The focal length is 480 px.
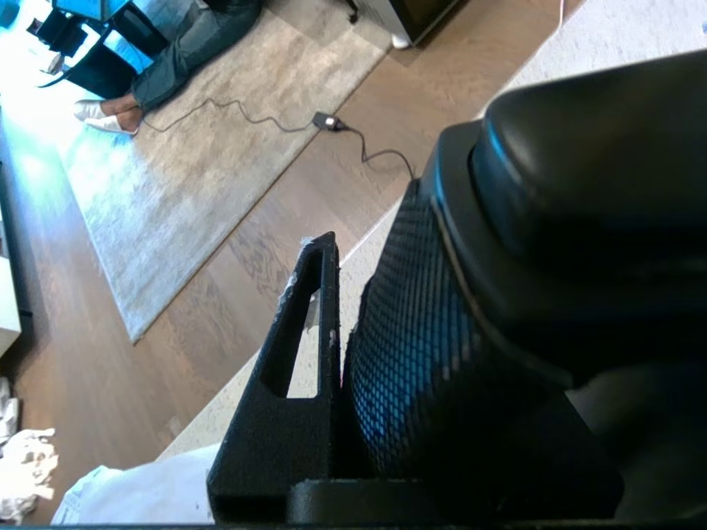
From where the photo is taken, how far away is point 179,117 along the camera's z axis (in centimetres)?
233.9

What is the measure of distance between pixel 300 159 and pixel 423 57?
55.3cm

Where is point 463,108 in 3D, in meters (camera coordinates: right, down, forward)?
(0.337, -0.481, 1.481)

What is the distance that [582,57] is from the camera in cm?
40.2

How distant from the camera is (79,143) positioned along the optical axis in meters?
2.850

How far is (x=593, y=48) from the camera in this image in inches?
15.71

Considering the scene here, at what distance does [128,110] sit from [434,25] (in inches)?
65.44

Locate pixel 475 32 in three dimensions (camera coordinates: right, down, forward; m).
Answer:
(0.394, -0.753, 1.562)

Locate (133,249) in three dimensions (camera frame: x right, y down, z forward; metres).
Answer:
(-1.006, -0.072, 2.148)

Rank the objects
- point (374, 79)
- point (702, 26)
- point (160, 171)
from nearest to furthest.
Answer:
point (702, 26), point (374, 79), point (160, 171)

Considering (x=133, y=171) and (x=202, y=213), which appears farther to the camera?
(x=133, y=171)

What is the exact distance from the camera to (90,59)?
2.426 m

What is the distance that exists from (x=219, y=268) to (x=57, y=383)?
1.029m

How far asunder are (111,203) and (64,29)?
0.877m

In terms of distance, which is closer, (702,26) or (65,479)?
(702,26)

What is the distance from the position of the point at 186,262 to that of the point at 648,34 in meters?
1.795

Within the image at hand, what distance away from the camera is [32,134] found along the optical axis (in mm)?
3311

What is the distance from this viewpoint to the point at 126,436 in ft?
5.749

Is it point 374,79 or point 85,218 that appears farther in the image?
point 85,218

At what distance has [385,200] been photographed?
1511mm

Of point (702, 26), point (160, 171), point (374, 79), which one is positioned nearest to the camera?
point (702, 26)

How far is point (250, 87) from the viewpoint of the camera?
6.918ft

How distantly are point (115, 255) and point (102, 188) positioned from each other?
0.516 m
